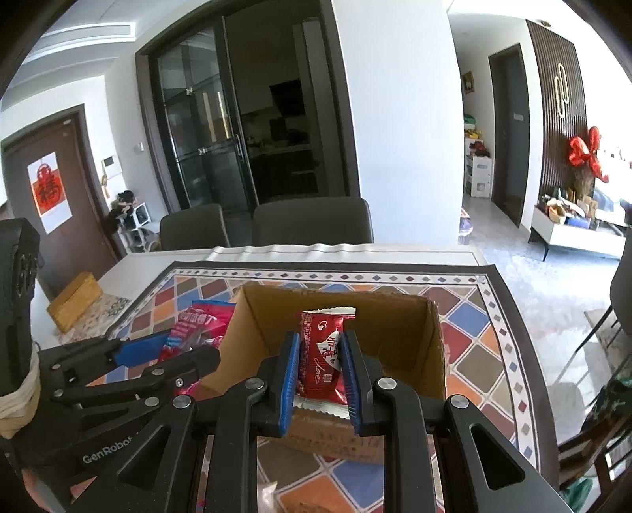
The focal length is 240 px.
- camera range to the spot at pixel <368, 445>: 16 centimetres.
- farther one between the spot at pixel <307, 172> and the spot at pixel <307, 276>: The spot at pixel <307, 172>.
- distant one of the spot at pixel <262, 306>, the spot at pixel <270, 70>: The spot at pixel <270, 70>.
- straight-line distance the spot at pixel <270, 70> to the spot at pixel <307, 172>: 152 centimetres.
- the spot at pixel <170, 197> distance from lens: 166 centimetres.
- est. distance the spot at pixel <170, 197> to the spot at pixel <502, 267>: 276 centimetres.
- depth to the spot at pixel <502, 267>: 156 centimetres.
